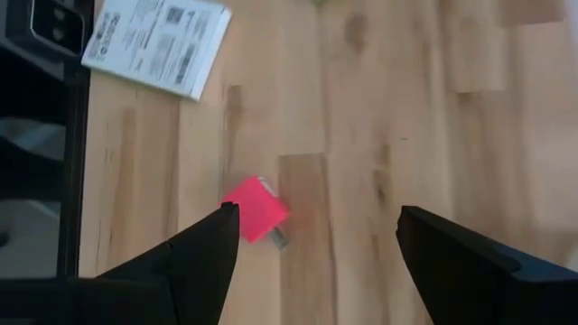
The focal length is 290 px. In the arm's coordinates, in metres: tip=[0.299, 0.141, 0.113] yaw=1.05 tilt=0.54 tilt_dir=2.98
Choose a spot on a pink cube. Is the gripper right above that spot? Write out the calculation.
Pink cube: at (255, 209)
Spot straight below the gripper: (339, 209)
Offset right in the picture ≈ -0.057 m
Offset up in the picture ≈ -0.001 m
Picture right, in the arm's axes = (cos(yaw), sin(yaw)) = (cos(1.05), sin(1.05)) = (0.498, 0.867)
Picture up, in the arm's axes = (-sin(yaw), cos(yaw)) = (-0.867, 0.498)
Move = offset right × picture right + offset up × picture up = -0.057 × (0.498, 0.867) + (-0.001) × (-0.867, 0.498) = (-0.028, -0.050) m
Target = tip + move = (0.299, 0.141) + (-0.028, -0.050) = (0.271, 0.091) m
Distance to move = √((-0.028)² + (-0.050)²) = 0.057 m
Lined up (within 0.02 m)? 0.057 ≥ 0.02, so no
